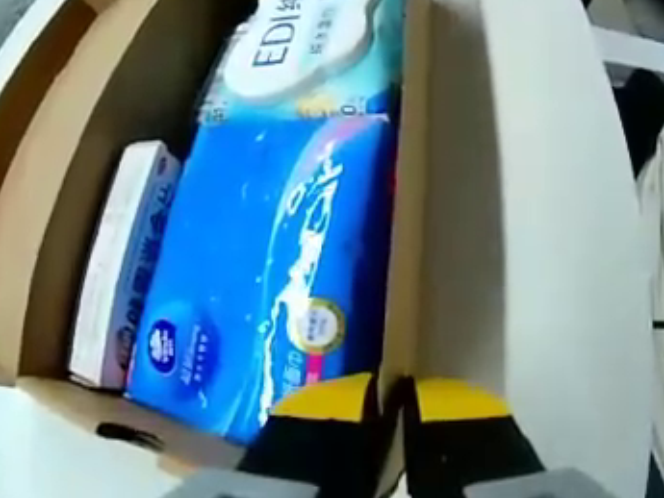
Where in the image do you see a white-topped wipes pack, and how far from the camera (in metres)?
[305, 31], 0.181 metres

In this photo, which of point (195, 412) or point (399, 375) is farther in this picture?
point (195, 412)

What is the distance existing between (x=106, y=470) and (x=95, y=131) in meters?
0.209

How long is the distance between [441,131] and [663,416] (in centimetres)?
21.4

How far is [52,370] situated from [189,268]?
0.088 meters

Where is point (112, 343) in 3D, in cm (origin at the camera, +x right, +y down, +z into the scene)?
(-9.6, 4.3, 15.6)

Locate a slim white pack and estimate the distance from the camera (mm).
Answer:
[116,262], 164 mm

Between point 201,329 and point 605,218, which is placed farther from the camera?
point 605,218

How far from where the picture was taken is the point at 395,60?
174mm

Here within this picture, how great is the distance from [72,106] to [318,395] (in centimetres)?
21.3

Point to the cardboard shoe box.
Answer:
[25,175]

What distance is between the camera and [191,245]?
162mm

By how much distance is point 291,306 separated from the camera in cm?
13.8

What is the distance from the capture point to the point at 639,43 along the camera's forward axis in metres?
0.273

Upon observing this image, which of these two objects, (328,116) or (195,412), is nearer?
(195,412)

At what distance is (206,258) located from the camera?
15.6 centimetres

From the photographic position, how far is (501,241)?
0.185 m

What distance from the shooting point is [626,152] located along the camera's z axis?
0.577ft

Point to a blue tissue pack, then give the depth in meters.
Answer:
(272, 262), 0.146 meters

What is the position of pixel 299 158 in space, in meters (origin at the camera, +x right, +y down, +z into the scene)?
(-0.013, -0.036, 0.159)

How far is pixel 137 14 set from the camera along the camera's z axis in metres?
0.202
